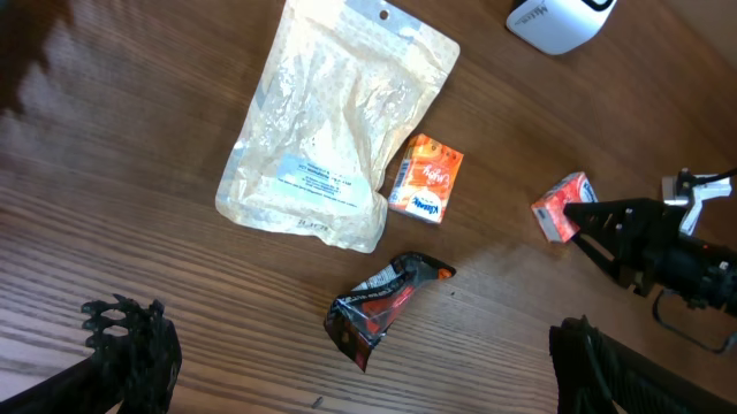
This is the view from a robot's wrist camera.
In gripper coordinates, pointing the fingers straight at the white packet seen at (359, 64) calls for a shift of 0.9 centimetres to the left and 4.1 centimetres up.
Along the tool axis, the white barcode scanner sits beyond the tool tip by 36.3 centimetres.
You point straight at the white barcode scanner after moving 19.5 centimetres to the right and 7.5 centimetres up.
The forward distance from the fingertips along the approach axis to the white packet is 27.5 centimetres.
